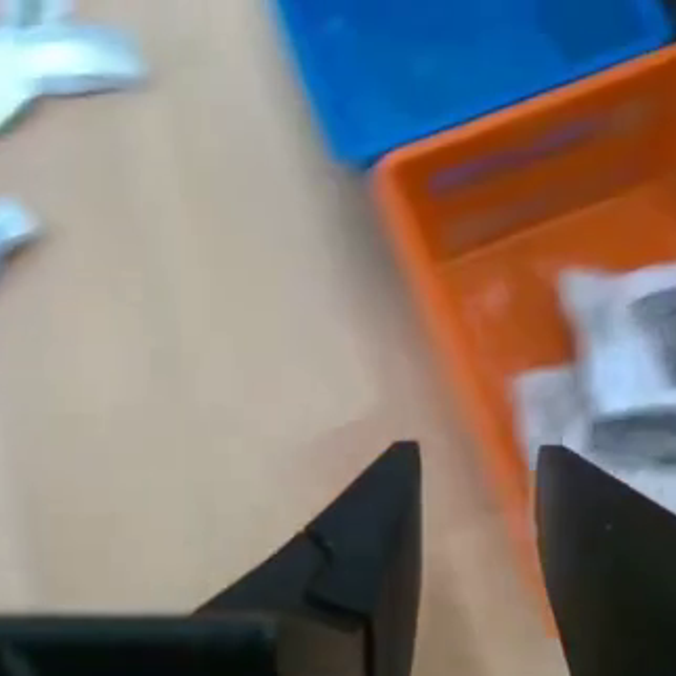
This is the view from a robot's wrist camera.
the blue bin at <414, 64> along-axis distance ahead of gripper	258 mm
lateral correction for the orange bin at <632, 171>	Right 73 mm
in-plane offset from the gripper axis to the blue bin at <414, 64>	Left 10 mm, up 83 mm
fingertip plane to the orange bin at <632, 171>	175 mm
